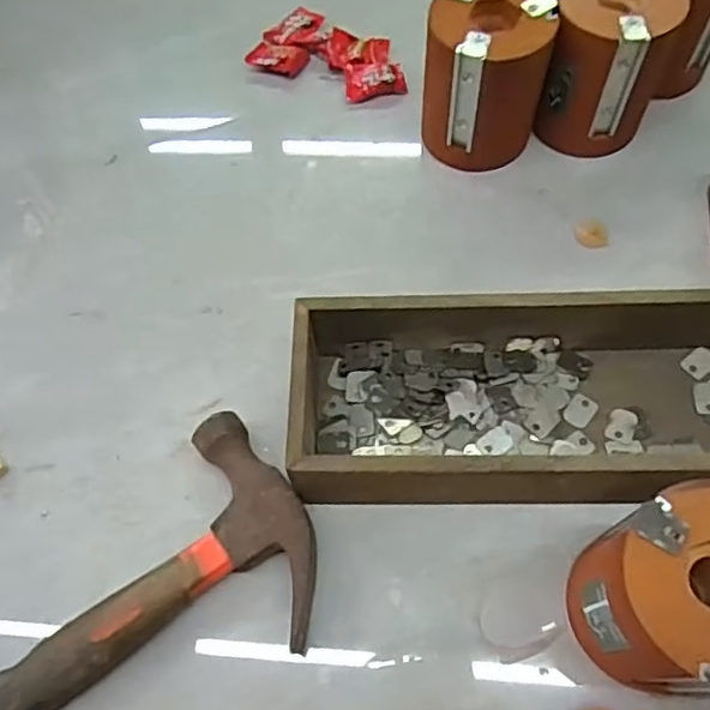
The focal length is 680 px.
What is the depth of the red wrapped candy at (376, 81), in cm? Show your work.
Edges: (344, 85), (406, 80)
Actual size ≈ 4.7 cm
Apparent size = sqrt((406 - 344)^2 + (85 - 80)^2) = 62 px
Distance = focal length * actual size / apparent size = 680 * 4.7 / 62 = 51.5 cm
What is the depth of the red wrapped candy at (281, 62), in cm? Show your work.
Edges: (248, 53), (306, 66)
Actual size ≈ 4.7 cm
Apparent size = sqrt((306 - 248)^2 + (66 - 53)^2) = 59 px
Distance = focal length * actual size / apparent size = 680 * 4.7 / 59 = 54.2 cm
